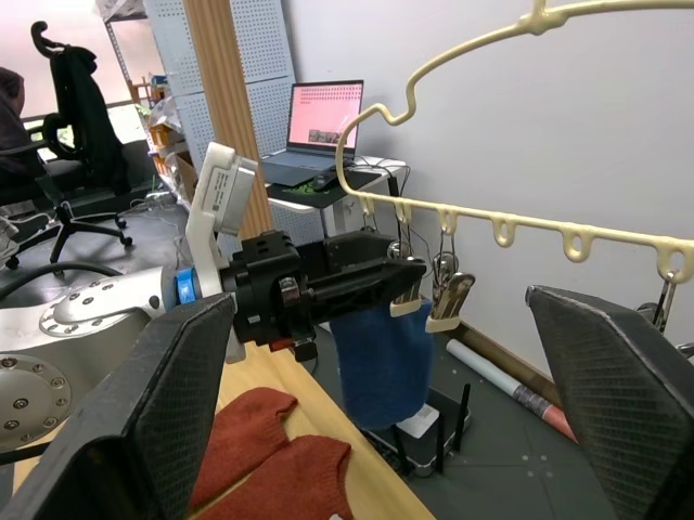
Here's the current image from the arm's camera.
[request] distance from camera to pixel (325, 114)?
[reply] The depth is 133 cm.
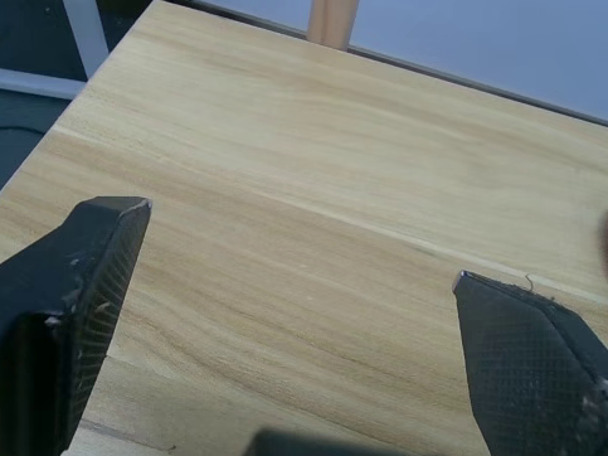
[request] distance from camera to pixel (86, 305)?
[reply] The depth is 6 cm.
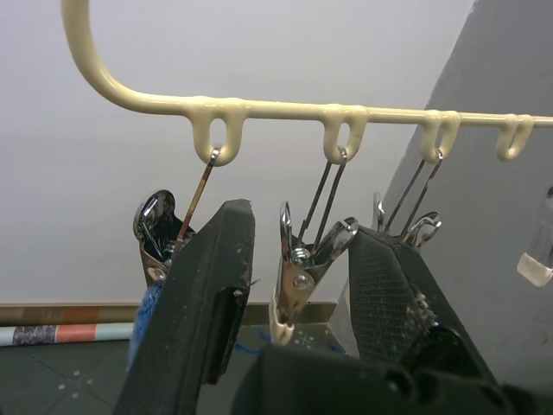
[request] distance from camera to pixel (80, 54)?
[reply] The depth is 11 cm.
